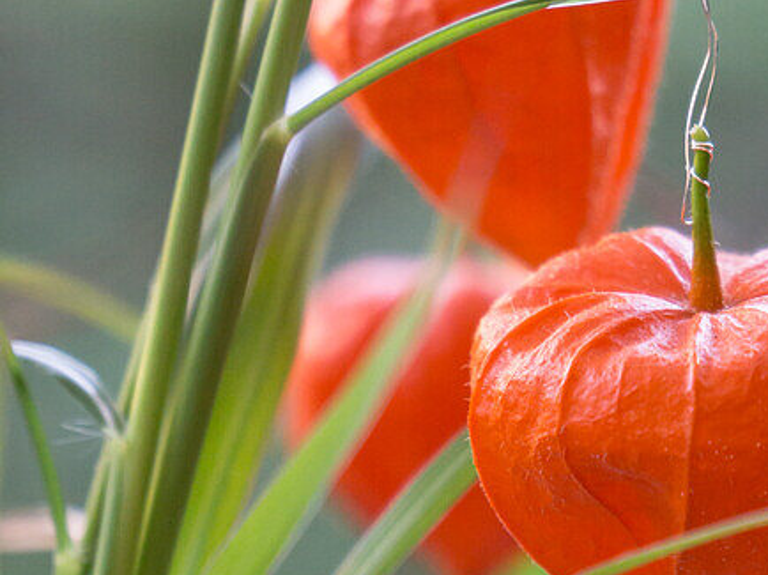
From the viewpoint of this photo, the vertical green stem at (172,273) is 12.1 inches away.
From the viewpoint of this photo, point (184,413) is 12.4 inches away.
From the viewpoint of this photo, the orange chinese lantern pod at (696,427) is 10.9 inches away.
